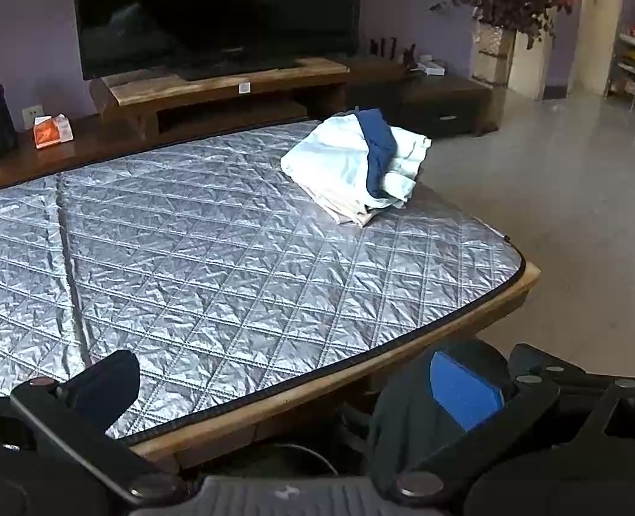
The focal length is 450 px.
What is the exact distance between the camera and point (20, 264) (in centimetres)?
57.9

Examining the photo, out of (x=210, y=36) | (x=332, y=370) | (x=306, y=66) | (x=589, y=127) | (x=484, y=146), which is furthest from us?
(x=589, y=127)

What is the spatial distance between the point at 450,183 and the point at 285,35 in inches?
34.19

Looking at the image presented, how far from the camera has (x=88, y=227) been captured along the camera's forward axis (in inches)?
26.21

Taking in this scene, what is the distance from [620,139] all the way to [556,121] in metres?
0.521

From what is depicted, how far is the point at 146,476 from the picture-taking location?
6.1 centimetres

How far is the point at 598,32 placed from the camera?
327.8 cm

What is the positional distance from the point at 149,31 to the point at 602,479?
1.545 metres

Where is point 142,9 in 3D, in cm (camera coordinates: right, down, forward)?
(-54.5, -79.0, 119.8)

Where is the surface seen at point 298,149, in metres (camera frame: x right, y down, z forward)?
(-0.030, -0.173, 0.709)

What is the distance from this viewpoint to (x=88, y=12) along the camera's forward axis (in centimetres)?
110.7

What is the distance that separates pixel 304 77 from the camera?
4.856 feet

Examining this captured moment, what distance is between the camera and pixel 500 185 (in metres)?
1.793

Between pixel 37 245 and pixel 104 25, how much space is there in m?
0.918

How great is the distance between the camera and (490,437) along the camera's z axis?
74 mm

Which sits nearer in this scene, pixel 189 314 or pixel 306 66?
pixel 189 314

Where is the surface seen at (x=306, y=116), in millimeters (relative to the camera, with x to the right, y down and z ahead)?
(-36, -503, 1553)

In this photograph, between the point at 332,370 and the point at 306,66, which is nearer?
the point at 332,370

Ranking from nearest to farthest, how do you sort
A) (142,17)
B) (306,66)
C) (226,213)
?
1. (226,213)
2. (142,17)
3. (306,66)

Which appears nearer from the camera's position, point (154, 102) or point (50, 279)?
point (50, 279)

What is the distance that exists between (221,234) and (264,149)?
0.323 meters

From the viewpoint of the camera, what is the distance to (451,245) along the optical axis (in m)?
0.677

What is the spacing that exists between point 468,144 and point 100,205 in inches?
72.99
